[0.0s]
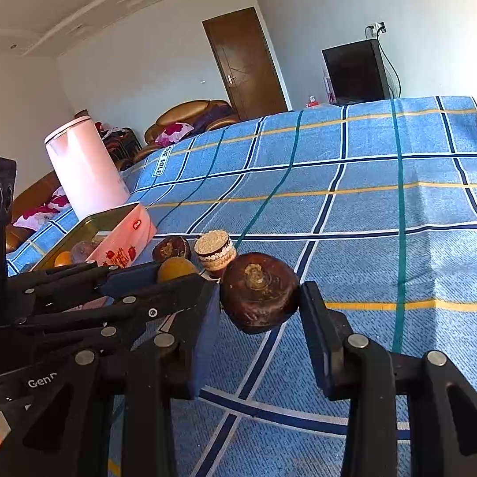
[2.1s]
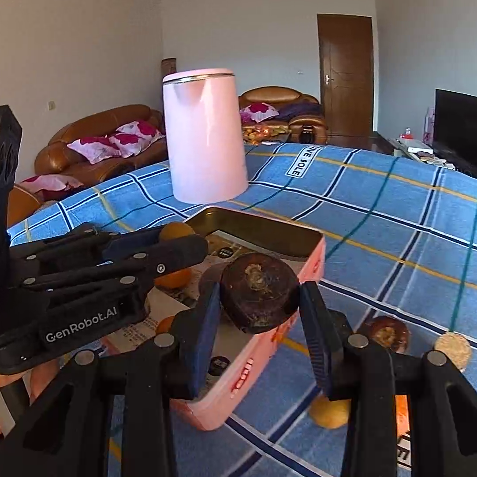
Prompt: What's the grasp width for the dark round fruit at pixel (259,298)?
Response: 3.5 cm

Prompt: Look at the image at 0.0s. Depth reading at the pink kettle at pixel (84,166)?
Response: 45.8 cm

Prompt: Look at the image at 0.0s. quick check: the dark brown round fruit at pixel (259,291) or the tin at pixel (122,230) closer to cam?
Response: The dark brown round fruit

